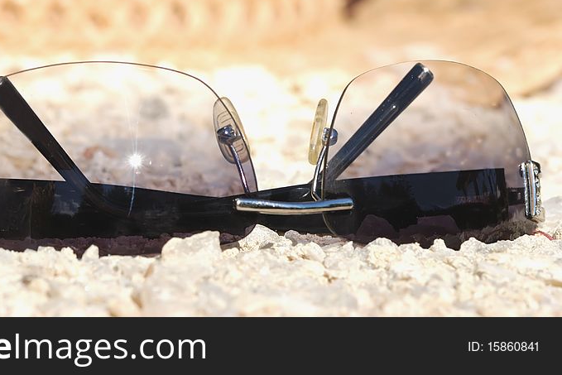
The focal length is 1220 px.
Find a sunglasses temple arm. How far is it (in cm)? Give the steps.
Position in the image: (381, 118)
Endpoints: (327, 175), (428, 69)
Apparent size = √((428 - 327)² + (175 - 69)²) = 146 px
Actual size ≈ 3.5 cm
Distance = focal length · actual size / apparent size = 1220 · 3.5 / 146 = 29.2 cm
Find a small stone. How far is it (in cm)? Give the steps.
Position in the image: (193, 247)
Endpoints: (161, 253), (219, 243)
Apparent size = √((219 - 161)² + (253 - 243)²) = 59 px
Actual size ≈ 1.2 cm
Distance = focal length · actual size / apparent size = 1220 · 1.2 / 59 = 24.8 cm
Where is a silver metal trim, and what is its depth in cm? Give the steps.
Position in the image: (292, 206)
Endpoints: (236, 206), (352, 206)
Apparent size = 352 - 236 = 116 px
Actual size ≈ 2.6 cm
Distance = focal length · actual size / apparent size = 1220 · 2.6 / 116 = 27.3 cm
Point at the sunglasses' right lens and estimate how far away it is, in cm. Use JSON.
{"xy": [106, 149], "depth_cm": 28.2}
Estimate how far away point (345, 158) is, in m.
0.28
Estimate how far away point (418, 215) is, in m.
0.28
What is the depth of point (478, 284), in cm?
24.3
